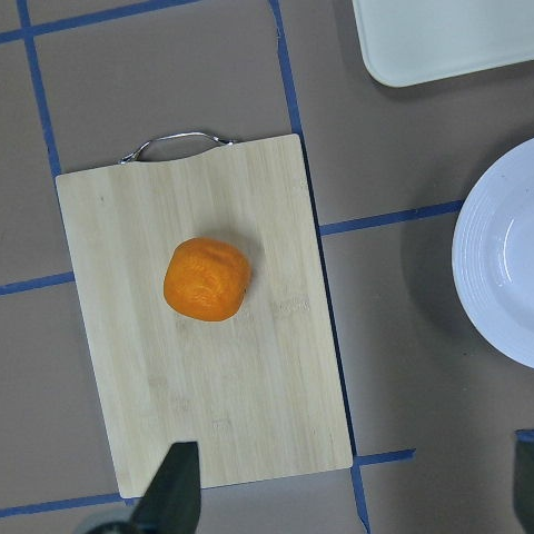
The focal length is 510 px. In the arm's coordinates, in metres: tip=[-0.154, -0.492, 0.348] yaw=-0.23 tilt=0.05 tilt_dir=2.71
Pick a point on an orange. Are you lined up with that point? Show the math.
Orange: at (206, 277)
Spot straight below the gripper: (342, 292)
Offset right in the image: about -0.118 m
Offset up in the image: about 0.024 m
Image right, in the arm's axes = (cos(yaw), sin(yaw)) = (cos(-0.23), sin(-0.23)) = (0.974, -0.228)
Image up, in the arm's axes = (-sin(yaw), cos(yaw)) = (0.228, 0.974)
Move = offset right * image right + offset up * image up = -0.118 * (0.974, -0.228) + 0.024 * (0.228, 0.974) = (-0.109, 0.050) m
Target = tip + move = (-0.154, -0.492) + (-0.109, 0.050) = (-0.263, -0.442) m
Length of the move = sqrt((-0.109)^2 + 0.050^2) = 0.120 m
Lined up (within 0.02 m)? 0.120 >= 0.02, so no
